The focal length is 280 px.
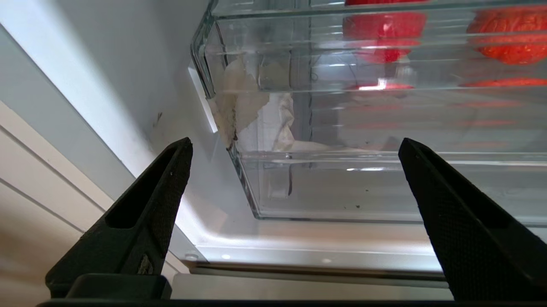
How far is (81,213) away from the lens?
209 mm

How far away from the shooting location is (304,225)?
19.4 centimetres

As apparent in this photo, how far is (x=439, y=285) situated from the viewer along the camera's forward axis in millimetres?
213

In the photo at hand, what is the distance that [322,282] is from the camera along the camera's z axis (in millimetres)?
216

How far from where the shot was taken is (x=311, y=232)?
19.0cm

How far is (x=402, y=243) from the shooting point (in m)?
0.185

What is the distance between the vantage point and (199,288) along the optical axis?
8.58 inches

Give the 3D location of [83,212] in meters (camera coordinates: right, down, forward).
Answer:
(-0.144, 0.046, 0.208)

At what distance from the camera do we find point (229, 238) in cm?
19.0

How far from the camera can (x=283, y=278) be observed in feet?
0.724

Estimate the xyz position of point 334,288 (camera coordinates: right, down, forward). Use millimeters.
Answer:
(47, 106, 213)
